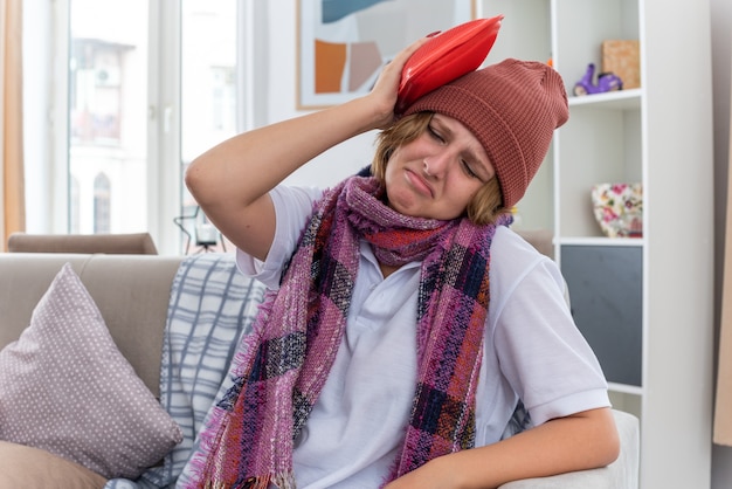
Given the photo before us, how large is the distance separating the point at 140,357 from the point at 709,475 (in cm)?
171

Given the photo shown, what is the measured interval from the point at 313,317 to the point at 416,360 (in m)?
0.21

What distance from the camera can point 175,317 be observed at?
1993mm

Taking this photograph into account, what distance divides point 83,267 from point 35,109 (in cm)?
250

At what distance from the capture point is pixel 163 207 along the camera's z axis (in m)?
4.25

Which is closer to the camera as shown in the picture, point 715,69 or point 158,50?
point 715,69

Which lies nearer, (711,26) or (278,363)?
(278,363)

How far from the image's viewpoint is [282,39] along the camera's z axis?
3.79 meters

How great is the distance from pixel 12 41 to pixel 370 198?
10.8ft

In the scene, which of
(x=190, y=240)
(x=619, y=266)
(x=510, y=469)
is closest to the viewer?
(x=510, y=469)

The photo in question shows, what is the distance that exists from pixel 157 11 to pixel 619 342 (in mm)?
2968

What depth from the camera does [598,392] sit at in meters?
1.14

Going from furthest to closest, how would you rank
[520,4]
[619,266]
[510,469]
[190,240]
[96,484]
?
[190,240], [520,4], [619,266], [96,484], [510,469]

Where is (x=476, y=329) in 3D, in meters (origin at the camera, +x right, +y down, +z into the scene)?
(0.17, 0.13, 1.22)

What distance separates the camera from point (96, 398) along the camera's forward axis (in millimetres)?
1845

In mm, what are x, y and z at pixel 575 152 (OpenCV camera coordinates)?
(651, -285, 2492)

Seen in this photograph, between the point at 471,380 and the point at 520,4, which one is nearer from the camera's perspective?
the point at 471,380

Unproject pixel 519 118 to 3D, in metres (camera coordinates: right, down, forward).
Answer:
(0.24, -0.19, 1.23)

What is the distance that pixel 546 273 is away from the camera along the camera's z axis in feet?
3.99

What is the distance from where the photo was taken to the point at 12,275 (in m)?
2.15

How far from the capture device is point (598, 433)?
1138 millimetres

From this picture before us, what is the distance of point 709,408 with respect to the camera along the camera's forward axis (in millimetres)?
2402

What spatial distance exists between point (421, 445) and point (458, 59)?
0.59m
